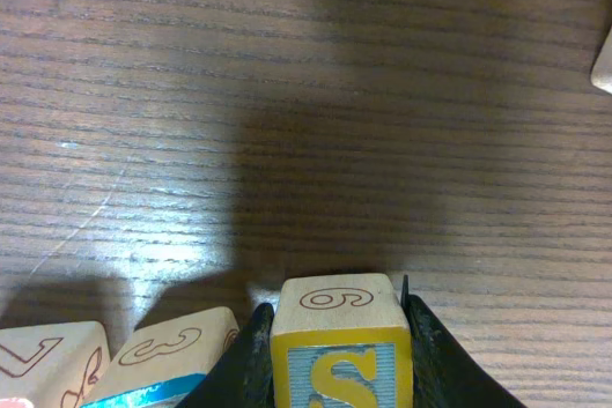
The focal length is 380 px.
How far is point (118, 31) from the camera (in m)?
0.09
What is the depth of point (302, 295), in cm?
9.4
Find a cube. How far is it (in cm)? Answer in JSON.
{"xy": [36, 366], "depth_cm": 8.5}
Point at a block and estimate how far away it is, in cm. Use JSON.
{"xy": [341, 354], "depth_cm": 7.9}
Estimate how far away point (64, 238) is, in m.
0.10
